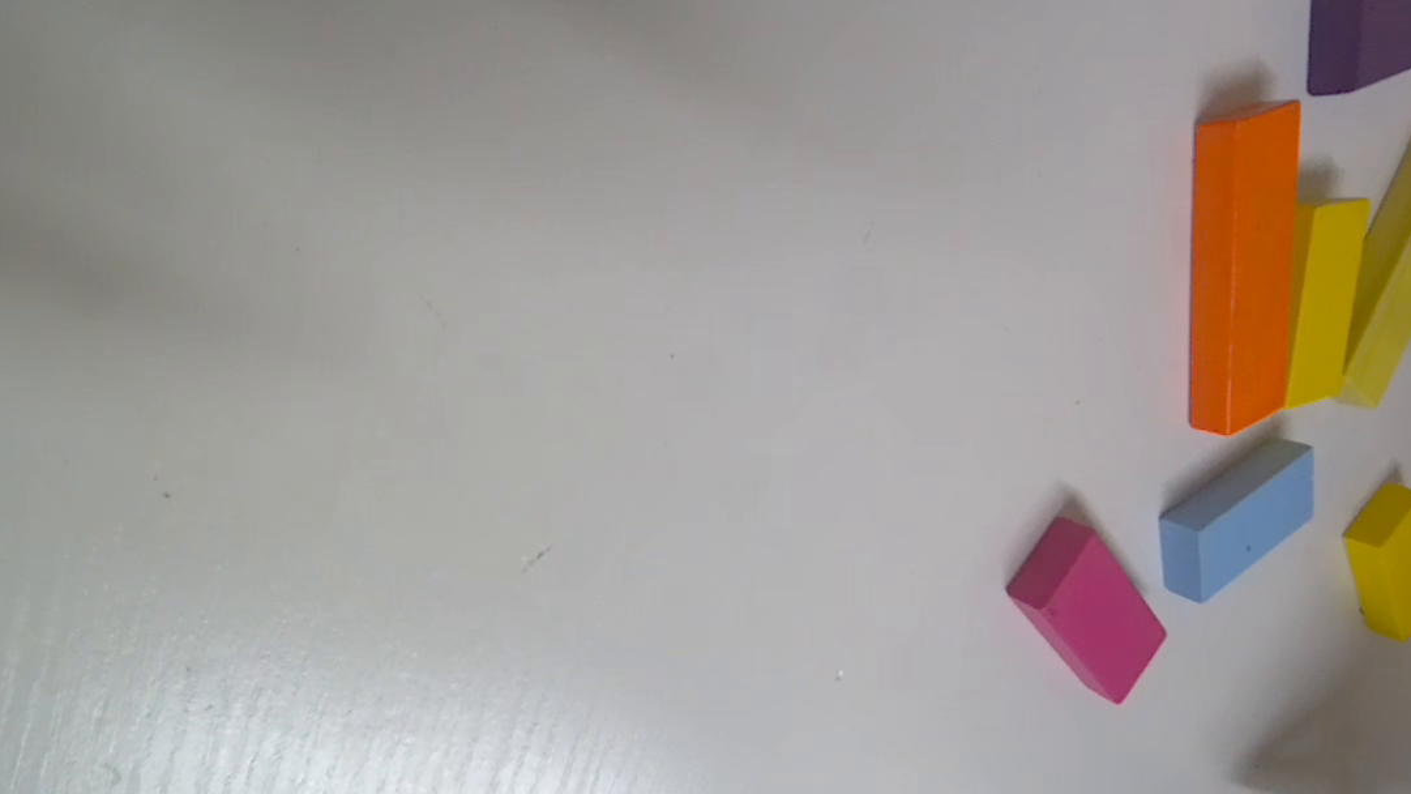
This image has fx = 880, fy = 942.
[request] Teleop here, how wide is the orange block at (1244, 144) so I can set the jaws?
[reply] Approximately 1.2 inches
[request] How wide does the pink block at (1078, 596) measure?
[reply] Approximately 1.3 inches
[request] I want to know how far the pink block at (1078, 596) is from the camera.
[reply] Approximately 10.4 inches
